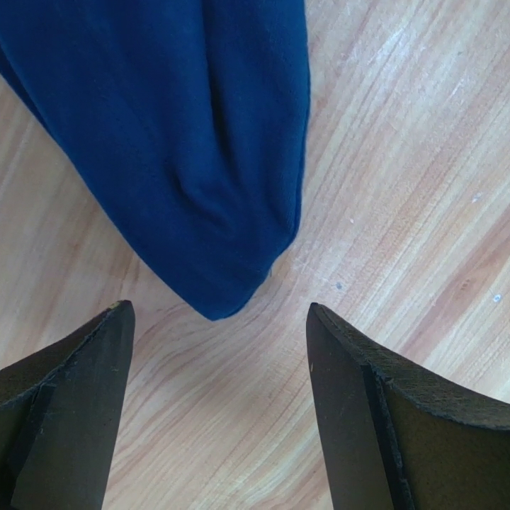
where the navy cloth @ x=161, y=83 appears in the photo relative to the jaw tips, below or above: above
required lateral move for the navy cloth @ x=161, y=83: left
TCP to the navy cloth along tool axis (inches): 1.8
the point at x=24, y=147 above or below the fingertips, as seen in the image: above
